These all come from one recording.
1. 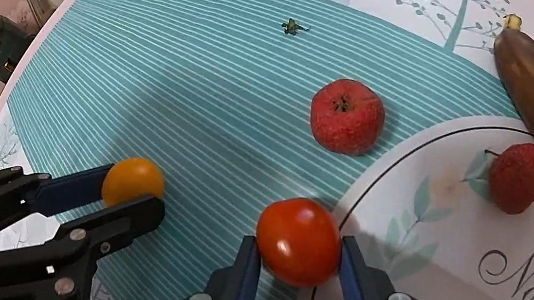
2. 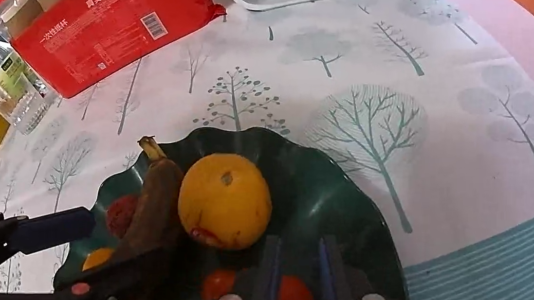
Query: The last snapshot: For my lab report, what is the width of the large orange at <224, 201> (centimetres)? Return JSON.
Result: {"value_cm": 4.9}
